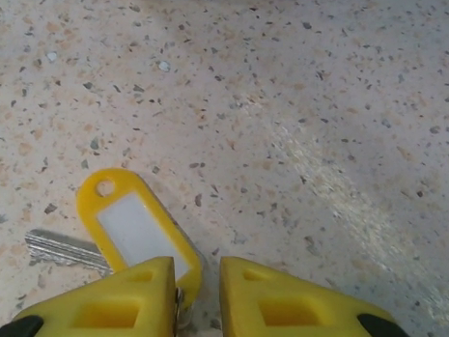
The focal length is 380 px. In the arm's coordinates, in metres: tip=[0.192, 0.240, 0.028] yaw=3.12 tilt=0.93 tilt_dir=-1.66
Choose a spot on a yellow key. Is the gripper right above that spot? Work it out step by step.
Yellow key: at (134, 229)
Spot straight below the gripper: (191, 283)
Offset right in the picture ≈ -0.017 m
Offset up in the picture ≈ 0.015 m
Picture right, in the arm's axes = (cos(yaw), sin(yaw)) = (cos(3.12), sin(3.12)) = (-1.000, 0.022)
Picture up, in the arm's axes = (-sin(yaw), cos(yaw)) = (-0.022, -1.000)
Move = offset right * picture right + offset up * picture up = -0.017 * (-1.000, 0.022) + 0.015 * (-0.022, -1.000) = (0.017, -0.015) m
New position = tip + move = (0.192, 0.240) + (0.017, -0.015) = (0.209, 0.225) m
Length of the move = sqrt(0.017^2 + (-0.015)^2) = 0.023 m
Lined up (within 0.02 m)? 0.023 >= 0.02, so no
